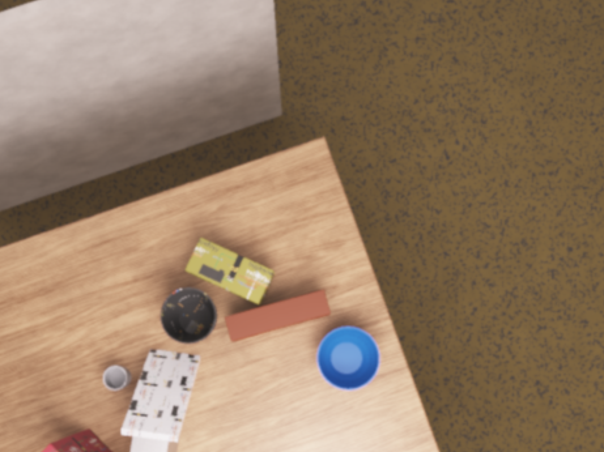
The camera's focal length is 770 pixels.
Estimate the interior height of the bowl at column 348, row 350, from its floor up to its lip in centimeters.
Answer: 4
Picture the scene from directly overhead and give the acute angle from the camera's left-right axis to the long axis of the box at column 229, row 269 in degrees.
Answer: 25
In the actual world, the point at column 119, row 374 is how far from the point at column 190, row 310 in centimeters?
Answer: 14
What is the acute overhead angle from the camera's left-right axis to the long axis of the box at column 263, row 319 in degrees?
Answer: 16
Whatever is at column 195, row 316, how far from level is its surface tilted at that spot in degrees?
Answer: 0
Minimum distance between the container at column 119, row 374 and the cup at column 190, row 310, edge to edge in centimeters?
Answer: 9
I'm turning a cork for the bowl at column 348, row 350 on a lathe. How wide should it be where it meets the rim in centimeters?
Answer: 8
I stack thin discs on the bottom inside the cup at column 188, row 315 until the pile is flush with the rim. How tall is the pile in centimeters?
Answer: 7
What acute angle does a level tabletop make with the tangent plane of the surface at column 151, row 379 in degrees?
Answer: 47
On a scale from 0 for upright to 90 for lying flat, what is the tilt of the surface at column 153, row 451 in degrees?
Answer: 90
